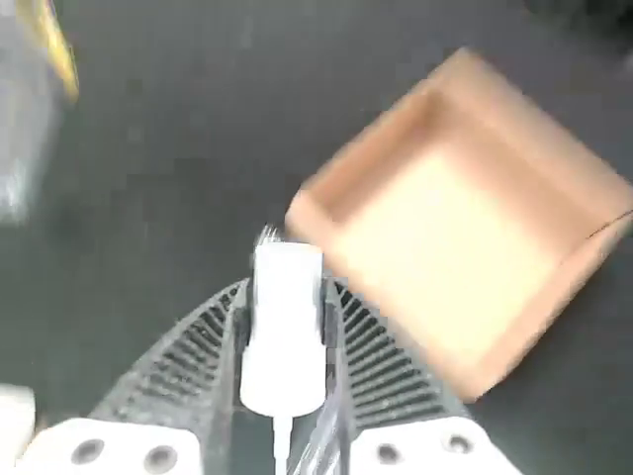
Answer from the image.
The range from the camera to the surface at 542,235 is 29 centimeters.
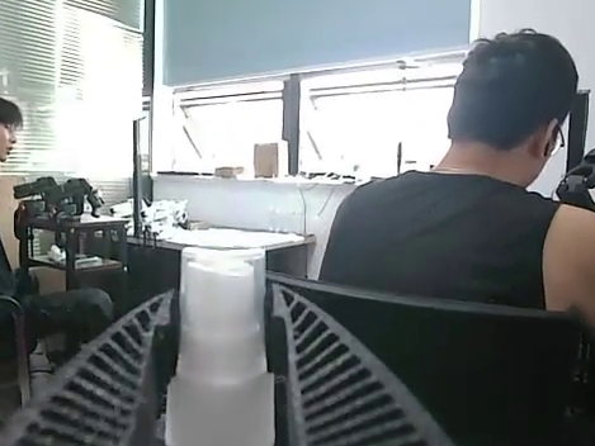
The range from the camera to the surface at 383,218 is 83 centimeters.
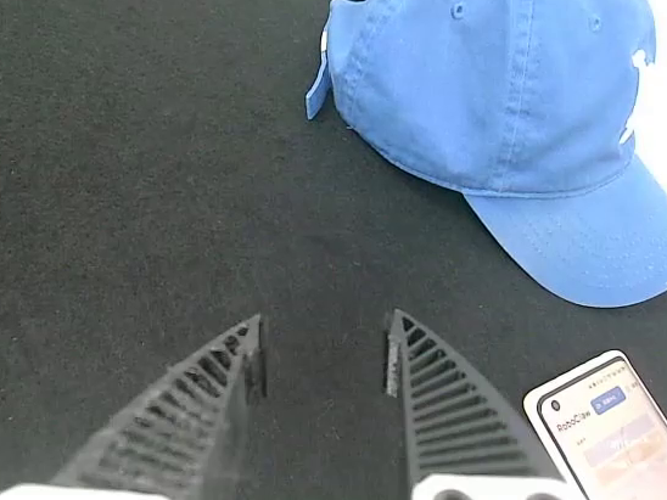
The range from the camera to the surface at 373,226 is 29 centimeters.
